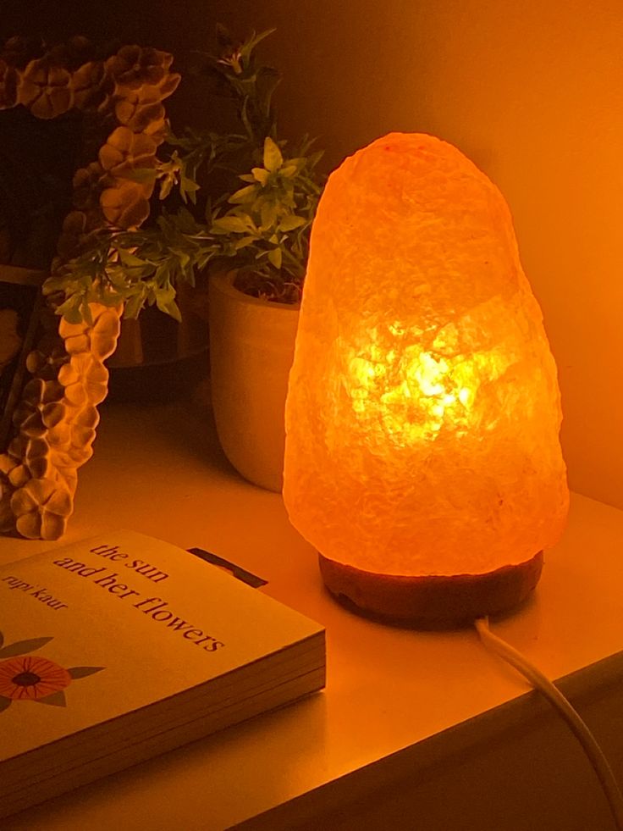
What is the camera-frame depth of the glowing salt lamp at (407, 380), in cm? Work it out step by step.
Edge pixels: (426, 135), (426, 628)
Real size parallel to the image plane ≈ 29.7 cm
Size in pixels = 628 − 135 = 493 px
Focal length ≈ 1180 px
Distance = focal length × real size / size in pixels = 1180 × 29.7 / 493 = 71.1 cm
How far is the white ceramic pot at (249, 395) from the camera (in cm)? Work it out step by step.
Edge pixels: (216, 272), (279, 492)
Real size parallel to the image plane ≈ 18.0 cm
Size in pixels = √((279 − 216)² + (492 − 272)²) = 229 px
Distance = focal length × real size / size in pixels = 1180 × 18.0 / 229 = 92.8 cm
